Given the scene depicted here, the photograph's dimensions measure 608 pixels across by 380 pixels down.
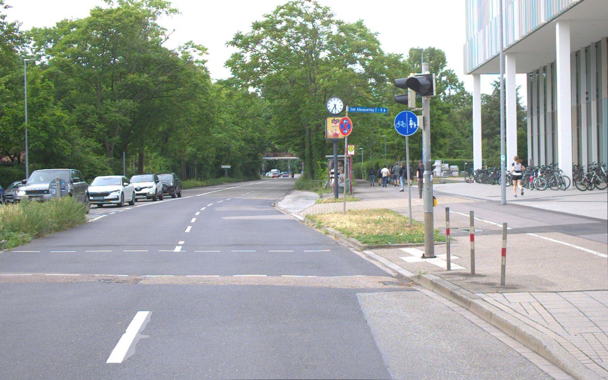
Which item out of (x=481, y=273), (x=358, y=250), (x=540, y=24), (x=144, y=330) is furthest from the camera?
(x=540, y=24)

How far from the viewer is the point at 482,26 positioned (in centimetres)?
7609

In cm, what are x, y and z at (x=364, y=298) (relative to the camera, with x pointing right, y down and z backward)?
(79, 139, -1359)

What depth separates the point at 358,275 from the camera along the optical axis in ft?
53.8

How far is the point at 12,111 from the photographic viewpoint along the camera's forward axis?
72080 millimetres

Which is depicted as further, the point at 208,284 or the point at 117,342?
the point at 208,284

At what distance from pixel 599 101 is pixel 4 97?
37.5 metres

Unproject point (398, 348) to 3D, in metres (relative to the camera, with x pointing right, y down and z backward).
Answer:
(0.85, 1.42, -9.53)

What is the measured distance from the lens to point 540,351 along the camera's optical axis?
920 cm

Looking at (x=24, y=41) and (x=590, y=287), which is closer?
(x=590, y=287)

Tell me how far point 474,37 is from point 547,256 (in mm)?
64003

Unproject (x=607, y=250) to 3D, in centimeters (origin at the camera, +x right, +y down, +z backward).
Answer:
(508, 107, -1804)

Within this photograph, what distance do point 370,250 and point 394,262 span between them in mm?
2368

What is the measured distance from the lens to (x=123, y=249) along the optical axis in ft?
71.7

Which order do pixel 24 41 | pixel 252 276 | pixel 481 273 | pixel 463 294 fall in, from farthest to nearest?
pixel 24 41
pixel 252 276
pixel 481 273
pixel 463 294

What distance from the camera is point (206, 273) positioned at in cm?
1670

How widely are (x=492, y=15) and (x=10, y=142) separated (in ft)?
118

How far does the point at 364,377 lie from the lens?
827 cm

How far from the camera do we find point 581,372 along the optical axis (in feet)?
26.6

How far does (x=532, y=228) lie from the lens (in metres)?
24.7

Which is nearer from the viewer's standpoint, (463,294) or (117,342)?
(117,342)

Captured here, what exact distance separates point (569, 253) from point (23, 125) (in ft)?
196

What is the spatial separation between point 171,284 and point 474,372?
7376 millimetres
